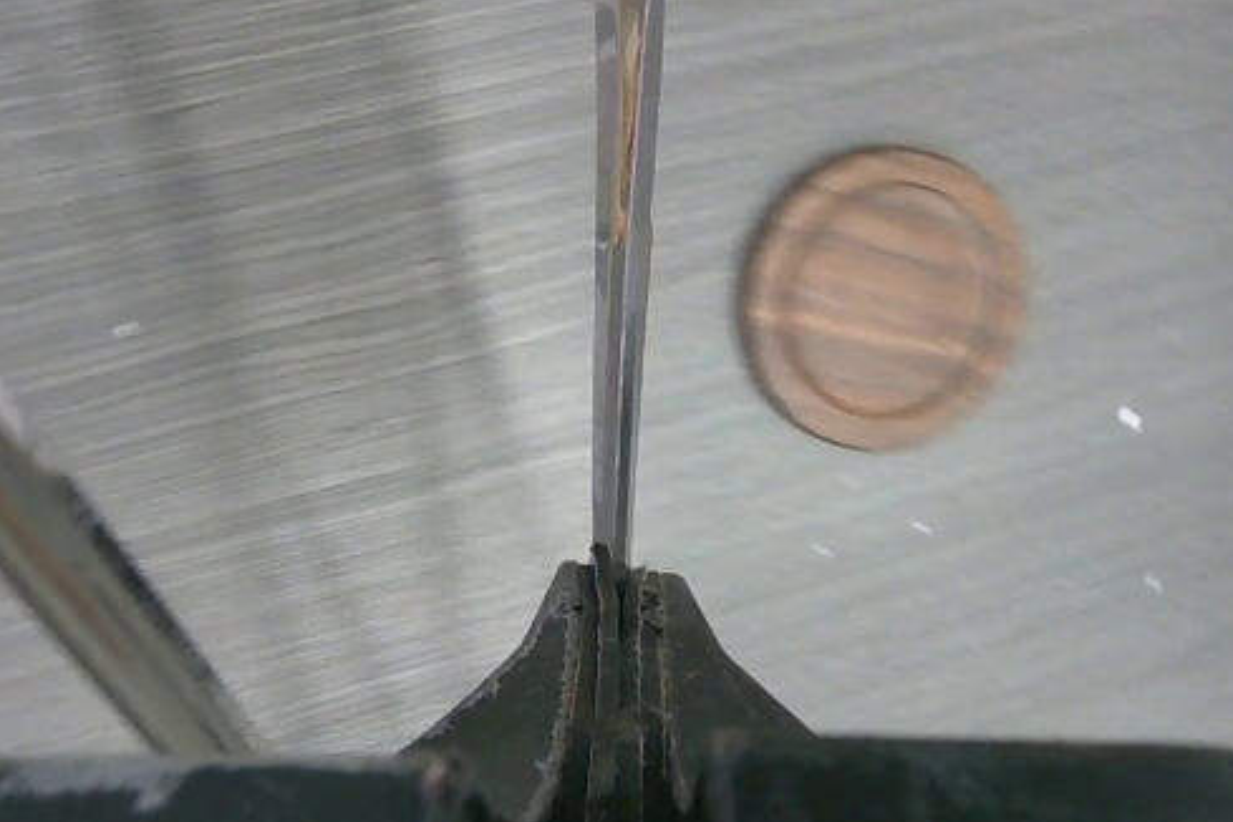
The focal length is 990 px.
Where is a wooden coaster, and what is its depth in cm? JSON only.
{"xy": [886, 278], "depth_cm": 29.2}
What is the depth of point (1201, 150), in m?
0.311
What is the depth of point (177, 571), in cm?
27.4
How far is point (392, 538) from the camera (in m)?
0.285
